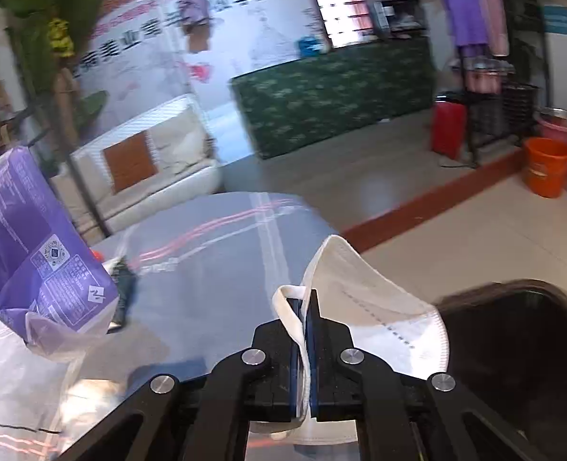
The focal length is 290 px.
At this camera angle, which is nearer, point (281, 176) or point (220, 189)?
point (220, 189)

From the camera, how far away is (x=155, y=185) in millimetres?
1510

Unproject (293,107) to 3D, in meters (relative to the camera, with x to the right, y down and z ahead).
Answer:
(0.072, -0.985, 2.201)

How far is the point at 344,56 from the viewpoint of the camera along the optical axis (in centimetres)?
208.7

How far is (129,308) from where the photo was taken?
35.9 cm

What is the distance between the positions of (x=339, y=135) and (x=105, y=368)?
2.403 metres

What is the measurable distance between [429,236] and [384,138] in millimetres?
1077

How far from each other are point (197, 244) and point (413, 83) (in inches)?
103.98

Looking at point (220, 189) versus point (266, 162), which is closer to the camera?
point (220, 189)

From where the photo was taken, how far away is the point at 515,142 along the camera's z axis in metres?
1.337

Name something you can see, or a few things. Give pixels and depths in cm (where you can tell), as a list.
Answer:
- orange bucket (547, 167): 99.4 cm
- white face mask (377, 305)

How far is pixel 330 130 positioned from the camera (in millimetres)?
2331

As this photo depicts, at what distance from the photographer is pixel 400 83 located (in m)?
2.250

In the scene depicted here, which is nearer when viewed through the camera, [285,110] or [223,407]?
[223,407]

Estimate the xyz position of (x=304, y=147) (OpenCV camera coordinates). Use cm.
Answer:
(17.1, -68.9, 235.6)

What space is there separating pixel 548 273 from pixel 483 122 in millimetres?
917

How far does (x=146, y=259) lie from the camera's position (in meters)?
0.458

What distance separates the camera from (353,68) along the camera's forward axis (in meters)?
2.140
